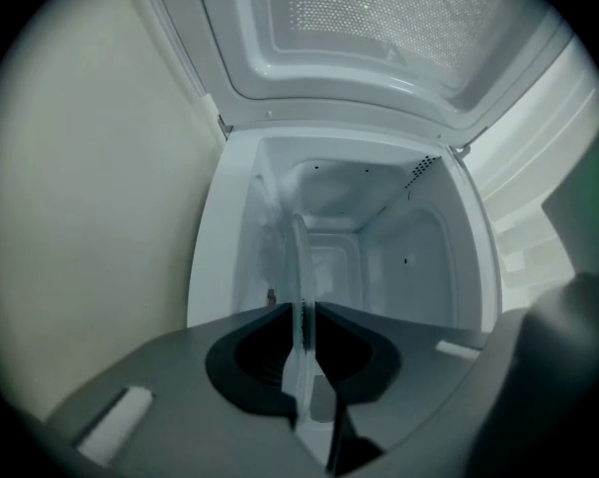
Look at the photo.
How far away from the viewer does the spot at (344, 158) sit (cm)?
I'd estimate 12.4 centimetres.
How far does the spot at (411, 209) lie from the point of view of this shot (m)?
It's 0.151 metres away.
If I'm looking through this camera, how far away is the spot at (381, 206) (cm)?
I'd say 21.6 centimetres.
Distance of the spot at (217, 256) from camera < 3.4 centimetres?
No
